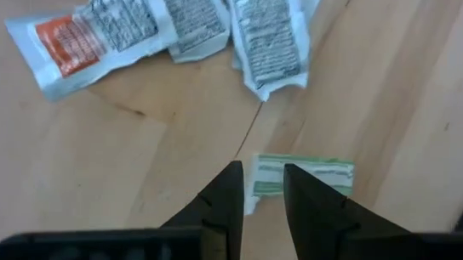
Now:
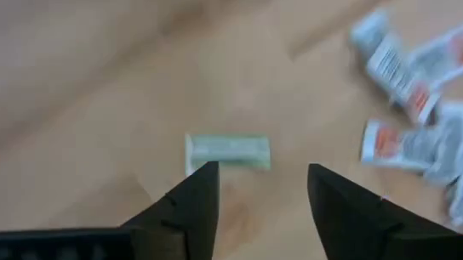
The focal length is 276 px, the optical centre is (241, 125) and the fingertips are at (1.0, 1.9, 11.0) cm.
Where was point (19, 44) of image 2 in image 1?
out of view
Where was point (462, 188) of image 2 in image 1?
[243, 40]
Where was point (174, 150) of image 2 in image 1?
out of view
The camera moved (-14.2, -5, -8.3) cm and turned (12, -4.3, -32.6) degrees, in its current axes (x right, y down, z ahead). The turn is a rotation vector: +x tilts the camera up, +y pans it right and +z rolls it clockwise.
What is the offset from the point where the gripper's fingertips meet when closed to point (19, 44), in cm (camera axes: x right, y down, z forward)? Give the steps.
In image 1: out of view, so can't triangulate
Estimated depth ≈ 16.8 cm
Right of the camera ≈ -13.7 cm
Down from the camera ≈ -5.0 cm
Offset = (right, down, depth) - fingertips = (-13.7, -5.0, 16.8) - (1.0, 1.9, 11.0) = (-14.7, -6.9, 5.8) cm
Is that point where the fingertips would close? no
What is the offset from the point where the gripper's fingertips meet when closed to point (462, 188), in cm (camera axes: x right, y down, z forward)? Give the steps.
In image 1: (243, 40)
Lens distortion: small
Without the rotation = (243, 40) rotated by (-12, 4.3, 32.6) degrees = (291, 116)
Parallax in x = 291 - 462 = -171 px
Pixels from centre = 291 - 241 = 50 px
Depth = (focal length × move right - pixels from centre × move ahead) / parallax = (276 × (-14.2) - 50 × (-8.3)) / (-171) = (-3919.2 - (-415)) / (-171) = -3504.2 / (-171) = 20.5 cm
Right of the camera ≈ 16.6 cm
Down from the camera ≈ 4.7 cm
Offset = (right, down, depth) - fingertips = (16.6, 4.7, 20.5) - (1.0, 1.9, 11.0) = (15.6, 2.8, 9.5) cm
Is that point where the fingertips would close? no
